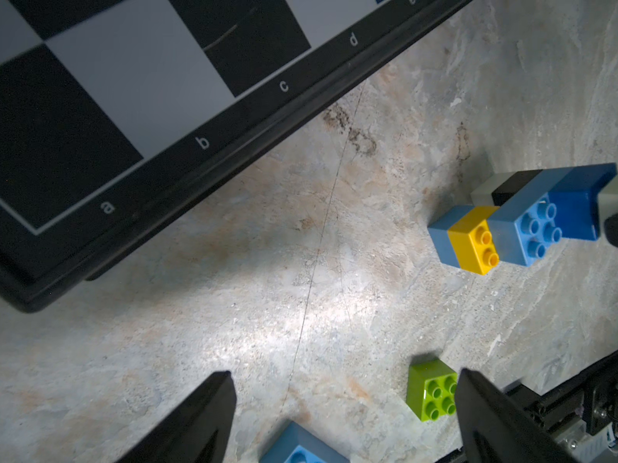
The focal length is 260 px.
Q1. What's the image-vertical offset of the blue brick at (x=573, y=193) from the gripper's line in the wrist camera?
A. up 4.0 cm B. down 4.0 cm
A1. A

Q2. if the hand moves 12 cm straight ahead, does it still fall short of the blue brick at (x=573, y=193)
A. Yes B. No
A2. B

Q3. how far is the lime-green square brick at (x=432, y=378) in front of gripper along the direction its pointing
A. 3.5 cm B. 6.5 cm
A3. B

Q4. Which side of the fingers is the lime-green square brick at (x=432, y=378) on, and how far over?
A. left 6.6 cm B. right 6.6 cm
A4. B

